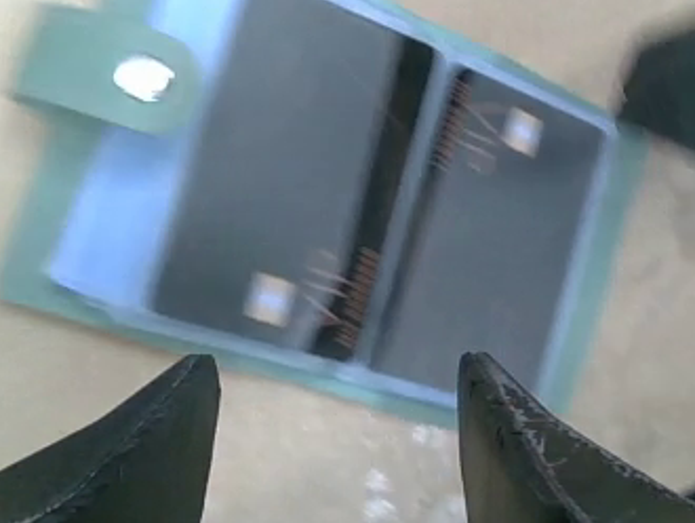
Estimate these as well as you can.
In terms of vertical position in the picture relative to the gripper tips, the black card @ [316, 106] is further up.
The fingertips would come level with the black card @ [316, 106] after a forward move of 8.0 cm.
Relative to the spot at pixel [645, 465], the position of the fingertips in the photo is higher.
